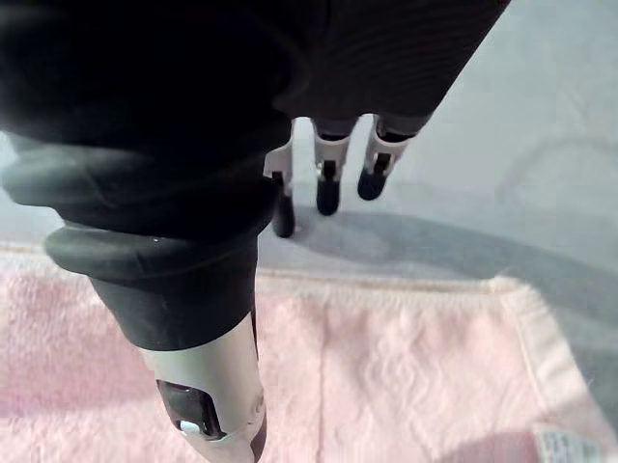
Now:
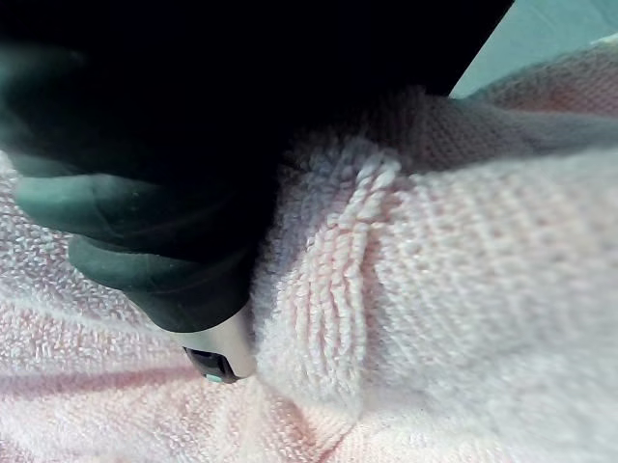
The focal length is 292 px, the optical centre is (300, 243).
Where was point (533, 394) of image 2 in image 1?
out of view
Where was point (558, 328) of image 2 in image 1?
out of view
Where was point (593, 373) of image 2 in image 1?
out of view
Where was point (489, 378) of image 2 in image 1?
out of view
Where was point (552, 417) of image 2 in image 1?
out of view
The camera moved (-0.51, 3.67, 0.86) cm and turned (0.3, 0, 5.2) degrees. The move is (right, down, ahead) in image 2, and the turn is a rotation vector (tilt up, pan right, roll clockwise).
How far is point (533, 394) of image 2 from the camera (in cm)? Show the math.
Match in image 1: out of view, so can't triangulate
Estimated depth: about 6.5 cm
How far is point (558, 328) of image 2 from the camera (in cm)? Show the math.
Match in image 1: out of view, so can't triangulate
Estimated depth: about 6.2 cm
